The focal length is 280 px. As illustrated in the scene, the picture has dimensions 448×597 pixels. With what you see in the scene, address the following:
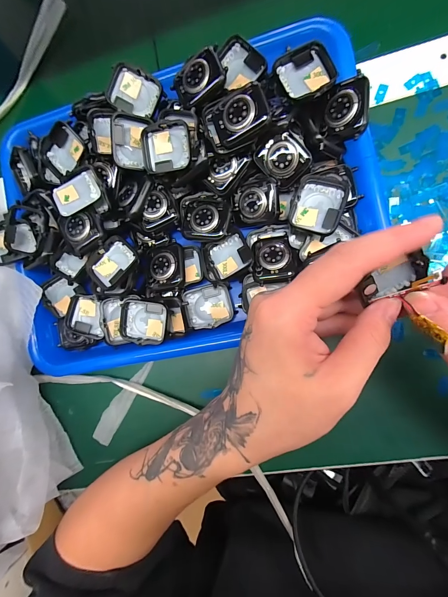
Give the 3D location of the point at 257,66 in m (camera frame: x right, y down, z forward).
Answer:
(0.027, -0.189, 0.228)

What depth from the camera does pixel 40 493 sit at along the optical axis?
238mm

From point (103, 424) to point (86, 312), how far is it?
11.4 cm

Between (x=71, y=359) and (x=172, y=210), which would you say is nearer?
(x=172, y=210)

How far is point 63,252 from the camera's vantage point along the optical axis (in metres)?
0.26

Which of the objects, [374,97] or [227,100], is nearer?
[227,100]

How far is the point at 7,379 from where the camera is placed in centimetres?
25.3

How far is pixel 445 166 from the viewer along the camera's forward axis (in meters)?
0.23

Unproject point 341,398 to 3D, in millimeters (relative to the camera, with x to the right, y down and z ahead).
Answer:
(57, 49, 137)

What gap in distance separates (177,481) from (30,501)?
0.15 meters

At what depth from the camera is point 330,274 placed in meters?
0.13

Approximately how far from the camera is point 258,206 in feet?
0.78

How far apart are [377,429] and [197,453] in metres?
0.17

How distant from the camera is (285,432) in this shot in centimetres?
13.7

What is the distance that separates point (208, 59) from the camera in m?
0.22

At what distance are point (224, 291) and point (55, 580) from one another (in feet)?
0.82

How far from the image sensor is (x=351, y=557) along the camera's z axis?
25.2 cm

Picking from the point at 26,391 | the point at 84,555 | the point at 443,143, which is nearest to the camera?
the point at 84,555

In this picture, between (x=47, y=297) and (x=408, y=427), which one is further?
(x=47, y=297)

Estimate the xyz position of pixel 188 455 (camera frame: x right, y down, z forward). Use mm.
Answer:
(-21, 95, 170)

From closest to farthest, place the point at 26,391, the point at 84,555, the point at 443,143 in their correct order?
the point at 84,555 < the point at 443,143 < the point at 26,391

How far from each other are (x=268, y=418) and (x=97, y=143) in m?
0.26

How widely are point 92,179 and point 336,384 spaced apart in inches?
9.77
